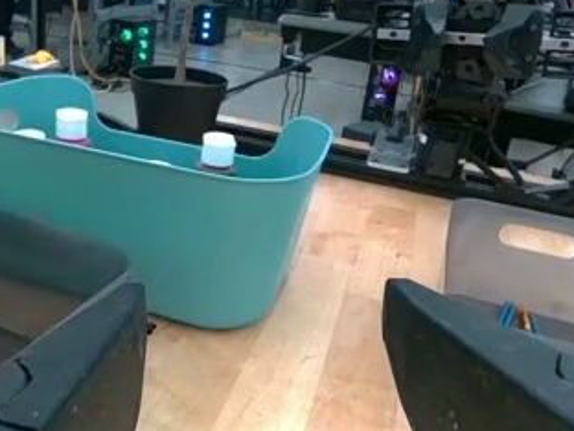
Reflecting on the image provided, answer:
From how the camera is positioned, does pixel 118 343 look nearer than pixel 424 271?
Yes

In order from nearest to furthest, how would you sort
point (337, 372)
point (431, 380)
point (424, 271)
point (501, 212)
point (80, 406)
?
point (80, 406) → point (431, 380) → point (337, 372) → point (501, 212) → point (424, 271)

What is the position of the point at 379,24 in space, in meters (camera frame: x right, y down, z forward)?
(0.088, -0.184, 0.586)

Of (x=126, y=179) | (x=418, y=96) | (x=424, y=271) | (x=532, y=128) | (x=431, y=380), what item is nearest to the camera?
(x=431, y=380)

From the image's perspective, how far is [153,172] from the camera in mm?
346

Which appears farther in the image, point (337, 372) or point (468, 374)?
point (337, 372)

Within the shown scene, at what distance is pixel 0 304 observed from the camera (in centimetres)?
38.7

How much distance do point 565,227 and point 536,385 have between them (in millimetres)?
450

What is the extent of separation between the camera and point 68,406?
0.064m

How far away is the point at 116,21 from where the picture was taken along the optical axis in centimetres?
472.8

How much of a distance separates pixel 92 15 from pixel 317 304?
4.714 m

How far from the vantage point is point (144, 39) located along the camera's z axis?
4915 millimetres

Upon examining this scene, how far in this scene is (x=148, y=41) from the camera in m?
4.945

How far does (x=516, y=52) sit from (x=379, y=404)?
0.320 metres

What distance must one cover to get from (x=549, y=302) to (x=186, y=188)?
1.037 ft

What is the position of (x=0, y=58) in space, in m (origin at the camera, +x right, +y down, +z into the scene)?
(-2.012, -1.110, 3.930)

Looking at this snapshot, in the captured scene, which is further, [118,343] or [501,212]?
[501,212]

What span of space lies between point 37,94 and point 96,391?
49.4 cm

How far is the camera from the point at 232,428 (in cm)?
32.9

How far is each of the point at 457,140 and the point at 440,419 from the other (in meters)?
0.671

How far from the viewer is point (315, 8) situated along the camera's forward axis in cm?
118.5

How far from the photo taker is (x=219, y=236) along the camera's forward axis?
1.185 feet

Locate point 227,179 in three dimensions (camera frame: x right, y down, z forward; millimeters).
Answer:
(-35, -21, 340)
